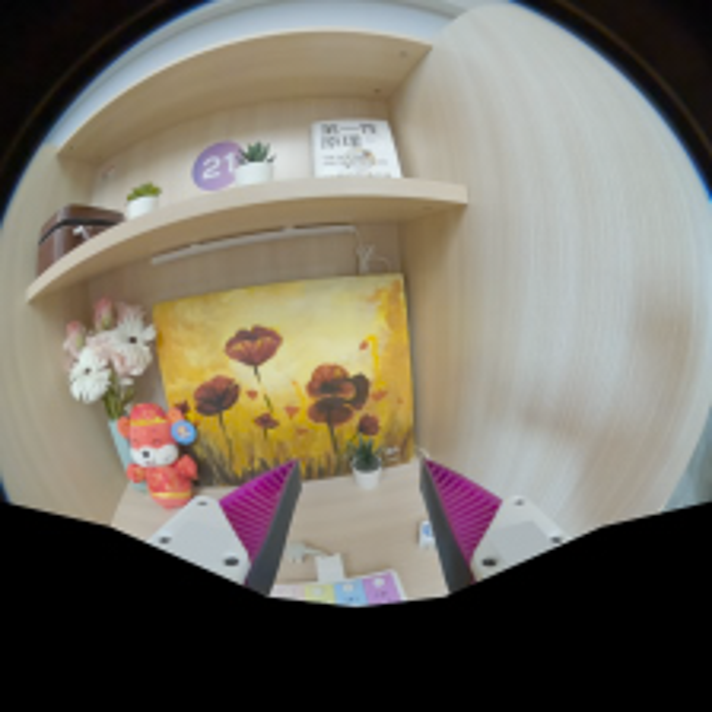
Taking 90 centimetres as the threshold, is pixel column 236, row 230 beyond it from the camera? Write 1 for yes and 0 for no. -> 0
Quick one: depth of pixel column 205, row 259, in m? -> 0.462 metres
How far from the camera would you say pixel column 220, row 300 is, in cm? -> 45.6 centimetres
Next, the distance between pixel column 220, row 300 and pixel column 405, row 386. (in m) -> 0.386 metres
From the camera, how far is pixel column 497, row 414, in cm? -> 30.5 centimetres
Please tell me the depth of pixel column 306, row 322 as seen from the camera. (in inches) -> 19.3 inches
